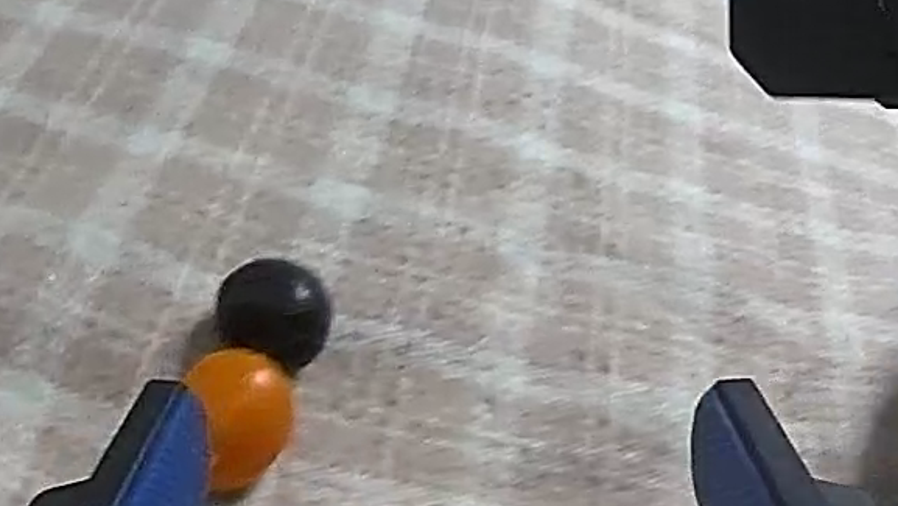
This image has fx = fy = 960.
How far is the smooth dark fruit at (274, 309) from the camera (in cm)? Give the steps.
True size ≈ 2.5 cm
Opposite edges: (219, 286), (329, 333)
Size in pixels = √((329 - 219)² + (333 - 286)²) = 120 px
Distance from the camera = focal length · true size / size in pixels = 960 · 2.5 / 120 = 20.0 cm
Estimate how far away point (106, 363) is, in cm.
18.9
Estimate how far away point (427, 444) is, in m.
0.199
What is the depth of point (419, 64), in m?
0.287
